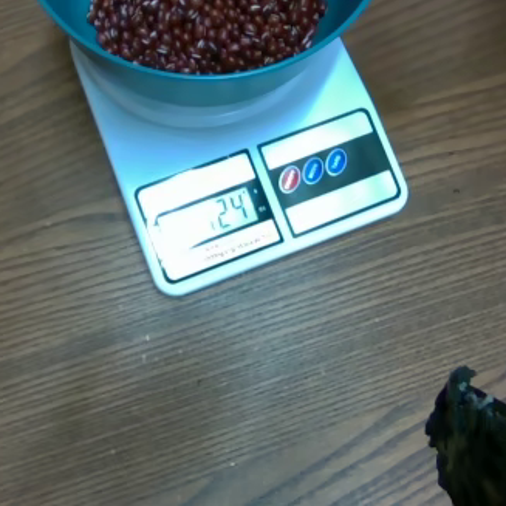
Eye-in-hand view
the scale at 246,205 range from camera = 10.9 inches
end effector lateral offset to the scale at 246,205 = right by 1.0 inches
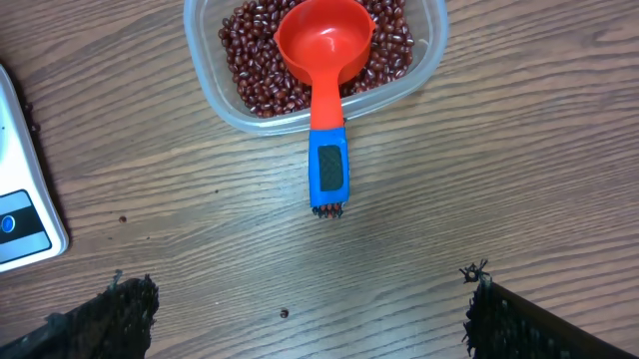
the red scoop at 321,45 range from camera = 9.6 inches
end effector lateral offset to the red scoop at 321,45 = right by 0.1 inches
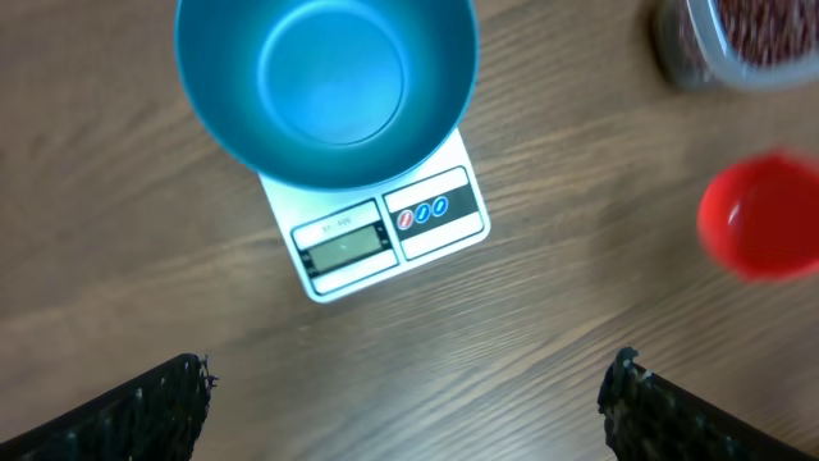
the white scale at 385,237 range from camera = 12.5 inches
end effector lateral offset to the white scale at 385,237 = left by 0.7 inches
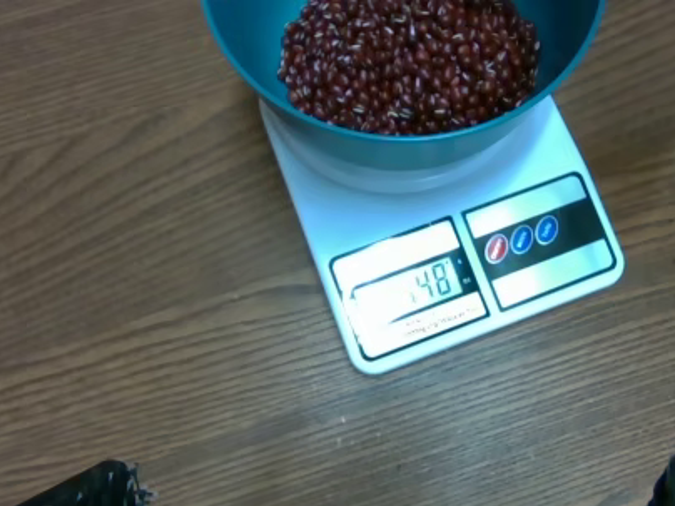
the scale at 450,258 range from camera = 11.0 inches
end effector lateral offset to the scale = right by 1.0 inches
